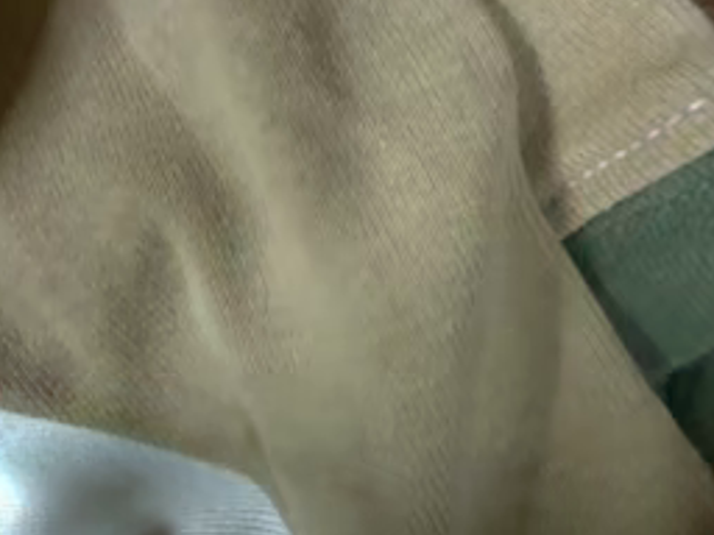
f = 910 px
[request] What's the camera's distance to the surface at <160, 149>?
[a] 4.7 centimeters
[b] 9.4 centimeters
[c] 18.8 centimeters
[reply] b
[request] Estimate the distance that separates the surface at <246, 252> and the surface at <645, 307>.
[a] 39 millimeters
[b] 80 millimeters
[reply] a
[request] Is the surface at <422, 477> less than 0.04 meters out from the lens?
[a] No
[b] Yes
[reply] a
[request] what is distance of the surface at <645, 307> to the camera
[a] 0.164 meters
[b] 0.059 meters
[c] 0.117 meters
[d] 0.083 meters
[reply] d
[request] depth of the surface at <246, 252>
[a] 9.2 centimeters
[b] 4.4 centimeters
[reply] a
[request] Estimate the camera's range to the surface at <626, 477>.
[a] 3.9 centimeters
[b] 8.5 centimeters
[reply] b
